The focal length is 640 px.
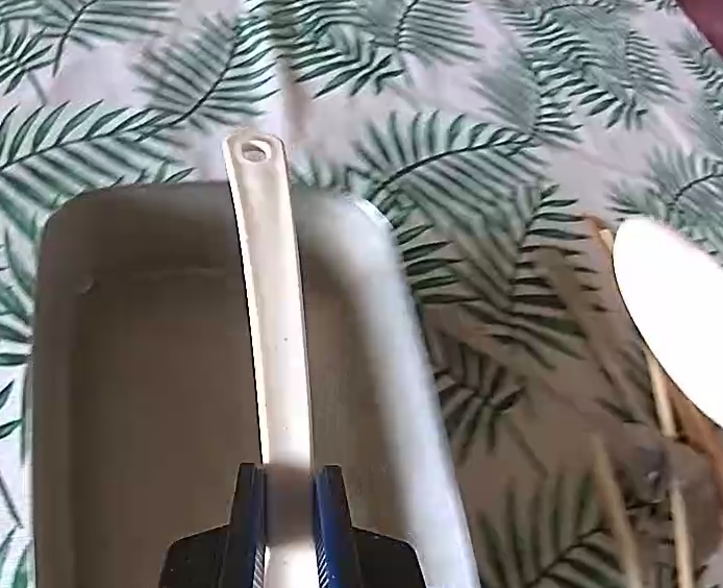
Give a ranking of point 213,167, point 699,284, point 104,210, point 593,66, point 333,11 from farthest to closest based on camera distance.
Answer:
point 593,66 → point 333,11 → point 213,167 → point 104,210 → point 699,284

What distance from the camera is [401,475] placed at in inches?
8.55

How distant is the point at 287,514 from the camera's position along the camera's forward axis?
116mm

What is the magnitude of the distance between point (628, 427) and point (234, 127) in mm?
240

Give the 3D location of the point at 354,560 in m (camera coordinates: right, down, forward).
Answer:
(0.000, 0.038, 0.087)

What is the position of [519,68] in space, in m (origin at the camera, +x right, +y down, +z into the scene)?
(0.112, -0.156, 0.417)

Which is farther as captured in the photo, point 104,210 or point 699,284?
point 104,210

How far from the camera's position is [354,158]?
320 millimetres

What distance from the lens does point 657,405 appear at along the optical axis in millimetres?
283

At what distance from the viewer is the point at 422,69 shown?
382 millimetres

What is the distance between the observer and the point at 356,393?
246mm

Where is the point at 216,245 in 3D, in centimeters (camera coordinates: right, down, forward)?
(-5.5, -1.9, 24.1)

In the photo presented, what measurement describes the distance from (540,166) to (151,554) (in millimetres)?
291

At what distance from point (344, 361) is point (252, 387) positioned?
3.8cm

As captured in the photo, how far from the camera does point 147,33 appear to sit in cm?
33.5

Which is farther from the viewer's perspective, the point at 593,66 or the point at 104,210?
the point at 593,66

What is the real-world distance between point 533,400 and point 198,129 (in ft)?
0.669

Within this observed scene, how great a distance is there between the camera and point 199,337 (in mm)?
239

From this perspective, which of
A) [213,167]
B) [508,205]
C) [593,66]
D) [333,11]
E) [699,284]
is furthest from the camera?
[593,66]

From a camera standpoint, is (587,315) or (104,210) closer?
(104,210)

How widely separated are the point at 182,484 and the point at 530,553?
137 millimetres

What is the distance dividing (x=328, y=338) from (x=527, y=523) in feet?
0.362

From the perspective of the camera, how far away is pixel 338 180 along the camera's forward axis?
1.013 ft
